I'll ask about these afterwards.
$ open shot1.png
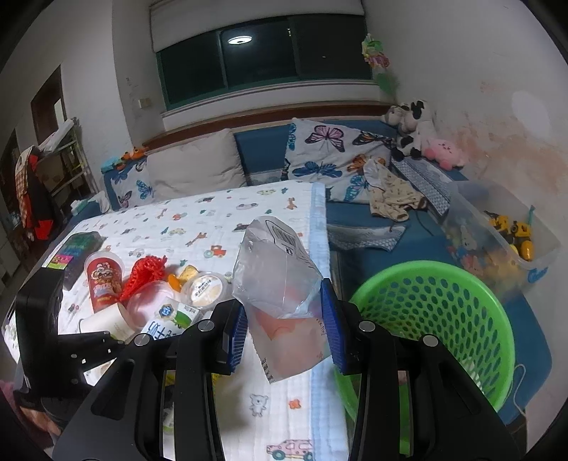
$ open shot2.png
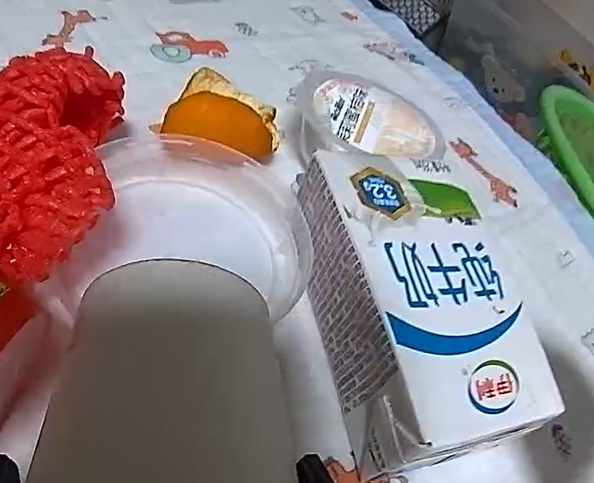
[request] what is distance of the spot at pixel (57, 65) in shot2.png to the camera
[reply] 15.8 cm
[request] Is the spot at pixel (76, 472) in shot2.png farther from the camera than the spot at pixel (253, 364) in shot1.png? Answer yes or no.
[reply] no
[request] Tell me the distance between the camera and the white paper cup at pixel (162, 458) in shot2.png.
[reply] 8.6 cm
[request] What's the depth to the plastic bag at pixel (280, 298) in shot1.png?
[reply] 10.5 cm
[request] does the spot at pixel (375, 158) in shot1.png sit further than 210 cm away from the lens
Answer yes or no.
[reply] no
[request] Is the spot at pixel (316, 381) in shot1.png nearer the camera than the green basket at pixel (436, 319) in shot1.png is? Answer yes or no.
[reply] yes
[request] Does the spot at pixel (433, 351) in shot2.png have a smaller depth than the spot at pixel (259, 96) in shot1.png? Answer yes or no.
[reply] yes
